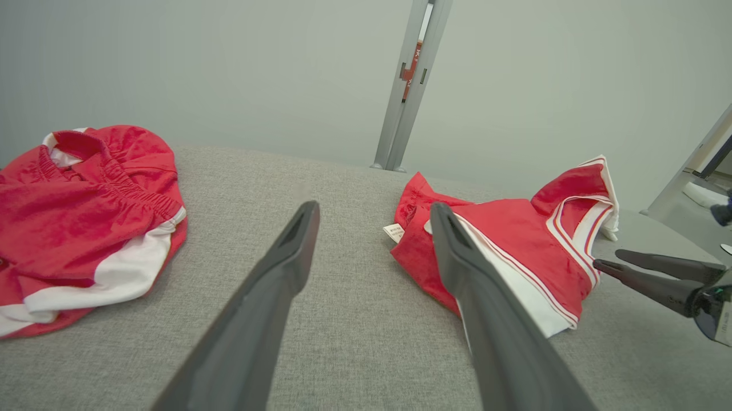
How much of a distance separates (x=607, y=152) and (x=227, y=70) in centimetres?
106.8

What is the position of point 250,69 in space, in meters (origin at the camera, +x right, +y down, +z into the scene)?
(-0.259, -0.282, 0.620)

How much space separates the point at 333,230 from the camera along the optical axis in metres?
0.283

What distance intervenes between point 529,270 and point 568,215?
0.163m

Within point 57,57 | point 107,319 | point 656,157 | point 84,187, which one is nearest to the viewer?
point 107,319

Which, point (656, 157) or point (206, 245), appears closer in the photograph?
point (206, 245)

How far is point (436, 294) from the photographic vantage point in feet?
0.757

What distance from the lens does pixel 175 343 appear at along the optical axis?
0.169 metres

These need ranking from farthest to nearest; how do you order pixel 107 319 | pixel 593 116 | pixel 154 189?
pixel 593 116 > pixel 154 189 > pixel 107 319

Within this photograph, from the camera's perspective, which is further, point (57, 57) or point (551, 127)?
point (551, 127)

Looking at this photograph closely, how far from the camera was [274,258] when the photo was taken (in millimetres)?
77

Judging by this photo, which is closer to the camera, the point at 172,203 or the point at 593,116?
the point at 172,203

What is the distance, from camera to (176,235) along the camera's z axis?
22.9 centimetres

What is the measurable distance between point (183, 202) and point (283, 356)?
182 millimetres

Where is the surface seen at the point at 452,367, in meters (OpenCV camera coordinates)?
(0.060, 0.121, 0.192)

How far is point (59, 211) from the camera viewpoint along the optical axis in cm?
19.7

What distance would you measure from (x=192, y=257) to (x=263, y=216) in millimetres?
74

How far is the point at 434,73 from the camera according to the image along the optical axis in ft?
2.177

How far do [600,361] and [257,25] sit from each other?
0.741m

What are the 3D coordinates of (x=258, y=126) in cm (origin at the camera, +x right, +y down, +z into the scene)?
(-26.5, -17.0, 68.7)

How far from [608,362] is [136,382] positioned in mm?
339

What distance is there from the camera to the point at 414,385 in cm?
17.8

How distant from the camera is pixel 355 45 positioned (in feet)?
2.019
